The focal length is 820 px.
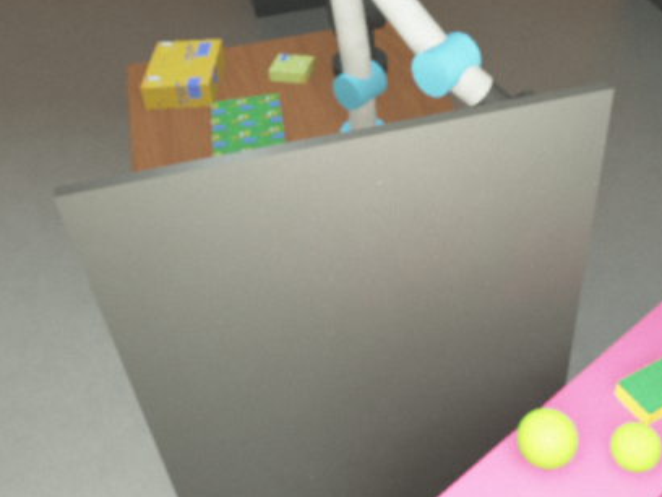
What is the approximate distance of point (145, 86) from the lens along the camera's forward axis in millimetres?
1829

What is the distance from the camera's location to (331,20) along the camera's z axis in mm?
1824

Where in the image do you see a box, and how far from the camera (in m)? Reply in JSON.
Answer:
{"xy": [184, 75], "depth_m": 1.852}

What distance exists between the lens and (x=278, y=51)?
6.610ft

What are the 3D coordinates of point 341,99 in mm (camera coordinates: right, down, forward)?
(21, -292, 1613)

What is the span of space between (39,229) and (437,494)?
5.845ft

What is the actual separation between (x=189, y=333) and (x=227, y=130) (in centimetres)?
68.3

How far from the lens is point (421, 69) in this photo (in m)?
1.244

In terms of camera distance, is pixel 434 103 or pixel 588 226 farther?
pixel 434 103

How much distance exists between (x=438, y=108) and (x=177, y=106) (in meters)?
0.584

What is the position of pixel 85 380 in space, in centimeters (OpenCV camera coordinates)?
(-68.0, 36.6, 231.9)

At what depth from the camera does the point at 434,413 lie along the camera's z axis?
1.440 metres

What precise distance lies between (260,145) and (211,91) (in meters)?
0.224

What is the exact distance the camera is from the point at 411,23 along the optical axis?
126.9 centimetres

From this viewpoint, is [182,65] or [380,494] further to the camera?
[182,65]

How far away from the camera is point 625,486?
1.117 meters

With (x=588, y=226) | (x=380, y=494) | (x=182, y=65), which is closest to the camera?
(x=588, y=226)

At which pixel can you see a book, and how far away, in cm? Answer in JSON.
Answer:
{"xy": [245, 124], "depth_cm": 176.7}

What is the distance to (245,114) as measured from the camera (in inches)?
70.67
